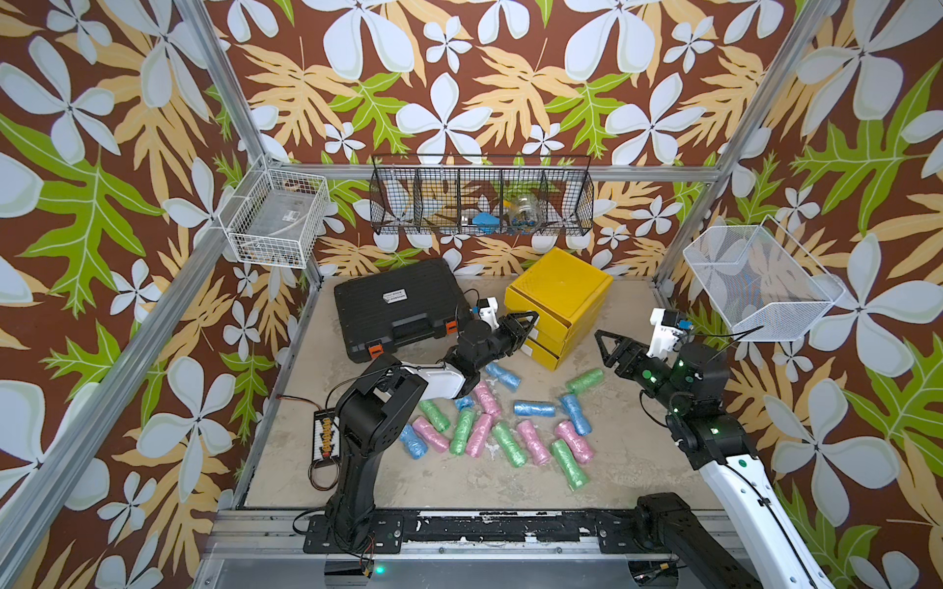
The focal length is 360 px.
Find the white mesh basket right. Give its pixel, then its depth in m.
(763, 284), 0.830 m
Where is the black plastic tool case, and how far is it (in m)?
(381, 313), 1.057 m
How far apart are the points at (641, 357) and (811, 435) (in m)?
0.412
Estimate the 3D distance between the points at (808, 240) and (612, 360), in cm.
48.0
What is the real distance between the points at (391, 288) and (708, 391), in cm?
84.9
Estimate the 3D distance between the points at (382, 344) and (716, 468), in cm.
77.4
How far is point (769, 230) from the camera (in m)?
0.811
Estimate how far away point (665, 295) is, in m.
1.259
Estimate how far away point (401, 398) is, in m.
0.534
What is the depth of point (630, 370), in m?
0.640
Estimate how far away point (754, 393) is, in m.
0.858
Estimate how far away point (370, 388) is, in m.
0.547
